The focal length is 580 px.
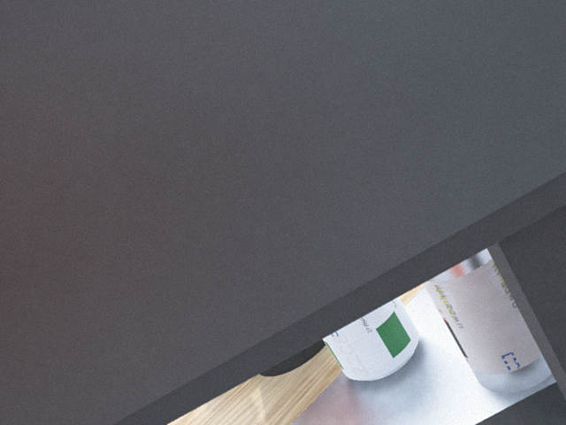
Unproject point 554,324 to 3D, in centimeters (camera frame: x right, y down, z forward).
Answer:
(10.9, 4.5, 23.5)

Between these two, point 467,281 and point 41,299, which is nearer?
point 41,299

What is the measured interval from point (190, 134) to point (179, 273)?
51mm

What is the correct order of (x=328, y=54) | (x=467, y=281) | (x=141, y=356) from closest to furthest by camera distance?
(x=328, y=54)
(x=141, y=356)
(x=467, y=281)

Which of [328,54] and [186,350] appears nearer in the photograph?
[328,54]

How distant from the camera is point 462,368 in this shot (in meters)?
0.400

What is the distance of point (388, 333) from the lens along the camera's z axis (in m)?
0.426

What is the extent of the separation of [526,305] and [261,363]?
0.363ft

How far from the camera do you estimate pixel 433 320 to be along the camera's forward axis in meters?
0.473

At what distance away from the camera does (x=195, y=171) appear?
0.669ft

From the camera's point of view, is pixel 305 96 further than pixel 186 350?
No

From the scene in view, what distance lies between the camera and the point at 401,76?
19.8 centimetres

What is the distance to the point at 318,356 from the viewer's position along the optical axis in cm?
52.1

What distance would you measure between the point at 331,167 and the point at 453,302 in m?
0.174

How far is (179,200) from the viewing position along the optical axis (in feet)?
0.677

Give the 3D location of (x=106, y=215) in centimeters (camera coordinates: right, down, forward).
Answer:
(-6.2, 0.1, 20.7)

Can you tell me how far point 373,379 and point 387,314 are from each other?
53mm

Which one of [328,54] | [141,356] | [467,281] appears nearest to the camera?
[328,54]

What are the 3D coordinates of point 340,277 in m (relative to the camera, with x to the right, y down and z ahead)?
(0.021, 0.024, 0.216)

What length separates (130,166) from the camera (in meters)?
0.203

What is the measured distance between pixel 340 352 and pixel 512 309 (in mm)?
142

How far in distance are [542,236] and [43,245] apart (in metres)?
0.186

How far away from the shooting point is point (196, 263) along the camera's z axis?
21.2 cm
